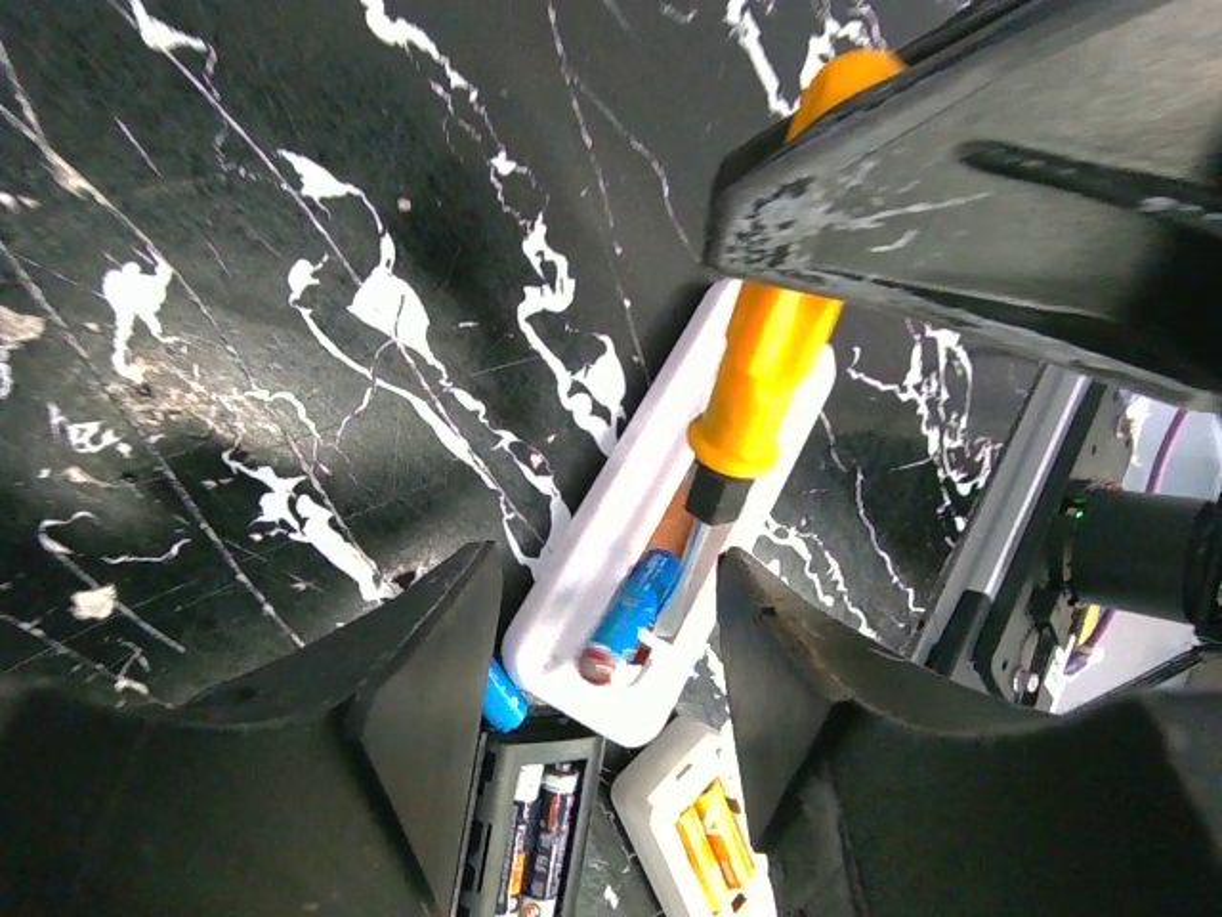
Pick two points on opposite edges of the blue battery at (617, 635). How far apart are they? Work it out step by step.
Real size ≈ 3.7 cm
Endpoints: (589, 681), (669, 553)
Apparent size = √((669 - 589)² + (681 - 553)²) = 151 px
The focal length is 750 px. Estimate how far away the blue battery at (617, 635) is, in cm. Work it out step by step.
Distance = focal length · real size / apparent size = 750 · 3.7 / 151 = 18.4 cm
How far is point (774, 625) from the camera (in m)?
0.099
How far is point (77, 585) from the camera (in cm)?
13.1
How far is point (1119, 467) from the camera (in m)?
0.441
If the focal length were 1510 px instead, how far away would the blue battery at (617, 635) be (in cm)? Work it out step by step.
Distance = focal length · real size / apparent size = 1510 · 3.7 / 151 = 37.0 cm
